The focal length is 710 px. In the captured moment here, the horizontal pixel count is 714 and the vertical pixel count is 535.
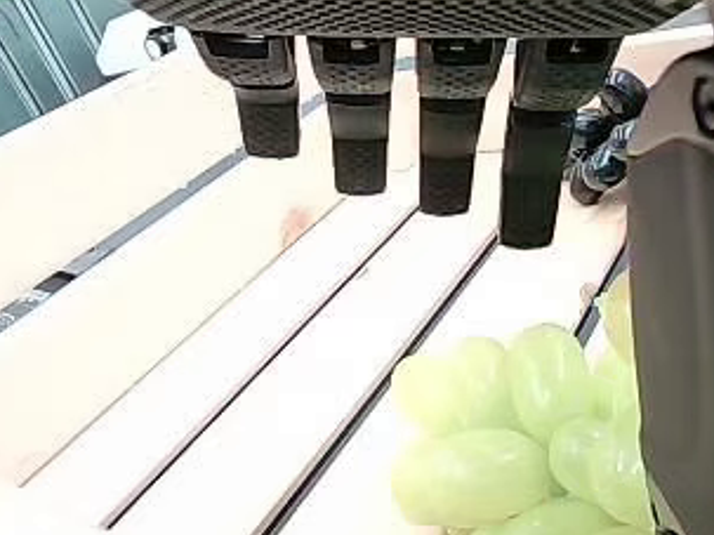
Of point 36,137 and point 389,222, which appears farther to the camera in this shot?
point 389,222

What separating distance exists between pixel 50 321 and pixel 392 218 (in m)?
0.18

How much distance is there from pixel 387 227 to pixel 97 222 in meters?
0.15

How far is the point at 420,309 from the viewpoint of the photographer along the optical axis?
32.5 cm

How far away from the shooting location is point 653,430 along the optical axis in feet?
0.29

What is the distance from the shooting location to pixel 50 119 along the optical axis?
0.32 m

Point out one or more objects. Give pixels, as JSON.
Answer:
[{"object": "green grapes", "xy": [517, 474]}]

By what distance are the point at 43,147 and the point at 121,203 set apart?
0.04m

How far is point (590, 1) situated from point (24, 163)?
291 mm

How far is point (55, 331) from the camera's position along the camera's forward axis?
1.040 ft

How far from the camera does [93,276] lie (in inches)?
12.94

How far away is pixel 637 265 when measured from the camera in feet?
0.28

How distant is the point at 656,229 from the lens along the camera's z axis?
77 millimetres

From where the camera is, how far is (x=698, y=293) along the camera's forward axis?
7.0cm

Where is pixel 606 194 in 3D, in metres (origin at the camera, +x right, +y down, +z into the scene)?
(0.120, -0.036, 0.337)

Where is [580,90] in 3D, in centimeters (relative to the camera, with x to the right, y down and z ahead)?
(4.2, -3.4, 13.1)

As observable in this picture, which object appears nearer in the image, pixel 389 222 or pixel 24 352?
pixel 24 352
